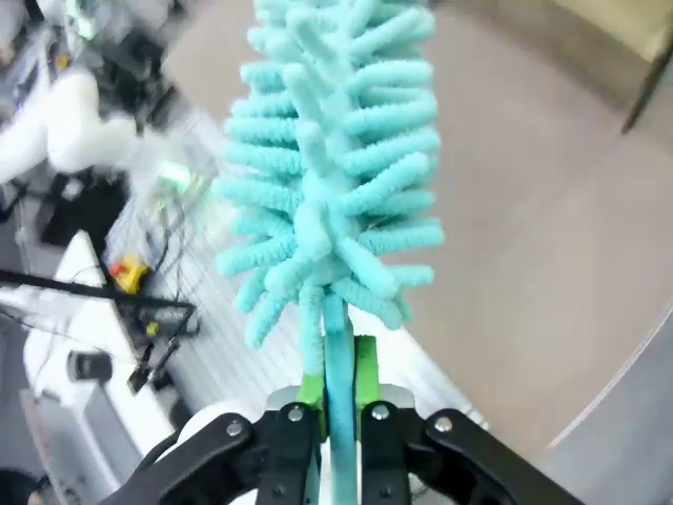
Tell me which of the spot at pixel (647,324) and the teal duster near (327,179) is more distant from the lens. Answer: The spot at pixel (647,324), it's more distant.
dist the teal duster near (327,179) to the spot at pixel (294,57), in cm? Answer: It comes to 3.8 cm.
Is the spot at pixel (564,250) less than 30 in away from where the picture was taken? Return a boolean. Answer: true
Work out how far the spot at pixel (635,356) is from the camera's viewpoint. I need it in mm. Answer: Roughly 376 mm from the viewpoint.
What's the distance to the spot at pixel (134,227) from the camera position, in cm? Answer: I'd say 99.1 cm.
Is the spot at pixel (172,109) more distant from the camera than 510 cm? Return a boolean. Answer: false
